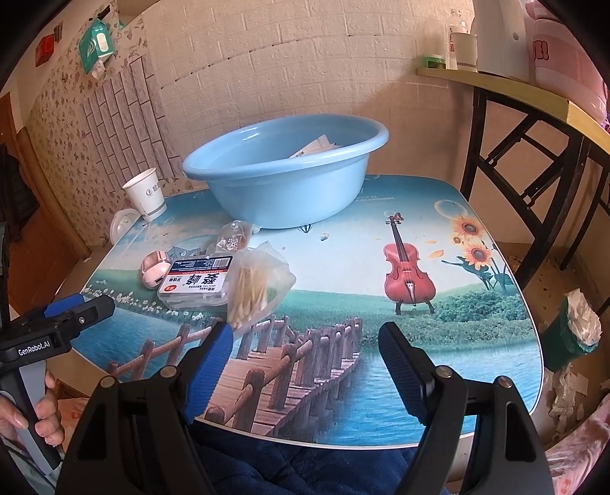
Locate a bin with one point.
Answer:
[572,331]

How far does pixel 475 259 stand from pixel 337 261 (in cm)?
14.8

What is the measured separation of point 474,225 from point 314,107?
1.986ft

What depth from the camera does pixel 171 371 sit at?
2.67 inches

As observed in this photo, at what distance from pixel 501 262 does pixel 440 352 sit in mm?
137

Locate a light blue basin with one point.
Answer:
(282, 190)

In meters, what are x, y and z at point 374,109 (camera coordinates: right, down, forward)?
(0.211, -0.467, 0.580)

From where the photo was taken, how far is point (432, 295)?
0.18m

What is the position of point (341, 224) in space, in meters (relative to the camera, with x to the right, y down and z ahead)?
(0.041, -0.043, 0.263)

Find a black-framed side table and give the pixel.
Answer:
(556, 200)

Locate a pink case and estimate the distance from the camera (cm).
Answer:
(154, 269), 21.1 cm

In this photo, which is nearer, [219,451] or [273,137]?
[219,451]

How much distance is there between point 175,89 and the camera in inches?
22.58

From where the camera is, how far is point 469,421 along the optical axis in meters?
0.10

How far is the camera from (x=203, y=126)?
69.3 cm

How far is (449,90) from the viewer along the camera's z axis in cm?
46.5

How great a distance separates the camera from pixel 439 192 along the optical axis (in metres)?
0.29

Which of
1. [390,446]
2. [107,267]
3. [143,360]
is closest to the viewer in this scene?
[390,446]

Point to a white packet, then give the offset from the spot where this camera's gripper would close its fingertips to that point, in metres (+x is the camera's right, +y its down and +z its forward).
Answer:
[315, 147], offset (0.012, -0.203, 0.181)

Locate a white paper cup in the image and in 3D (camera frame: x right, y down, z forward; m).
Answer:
(147,196), at (-0.281, -0.115, 0.333)

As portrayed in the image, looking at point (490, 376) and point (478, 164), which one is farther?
point (478, 164)

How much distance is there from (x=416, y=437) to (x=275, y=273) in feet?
0.49

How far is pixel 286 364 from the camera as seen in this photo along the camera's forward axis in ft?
0.50
